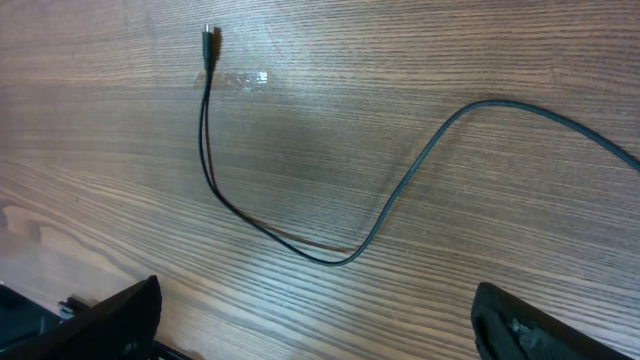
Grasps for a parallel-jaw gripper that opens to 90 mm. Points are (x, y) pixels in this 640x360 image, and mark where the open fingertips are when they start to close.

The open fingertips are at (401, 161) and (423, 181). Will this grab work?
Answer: Yes

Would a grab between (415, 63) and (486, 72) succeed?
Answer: No

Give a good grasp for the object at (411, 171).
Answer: [[387, 176], [415, 198]]

